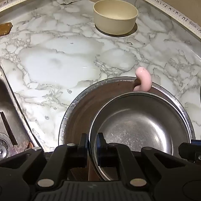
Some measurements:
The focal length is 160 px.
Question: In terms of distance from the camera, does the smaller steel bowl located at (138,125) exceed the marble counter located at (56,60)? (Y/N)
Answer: N

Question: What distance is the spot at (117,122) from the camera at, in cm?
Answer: 19.5 cm

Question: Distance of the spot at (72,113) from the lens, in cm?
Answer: 20.6 cm

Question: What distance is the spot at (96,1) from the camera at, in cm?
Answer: 46.6 cm

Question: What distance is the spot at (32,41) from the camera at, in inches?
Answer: 14.0 in

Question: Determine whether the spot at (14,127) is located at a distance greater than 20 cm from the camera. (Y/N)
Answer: Y

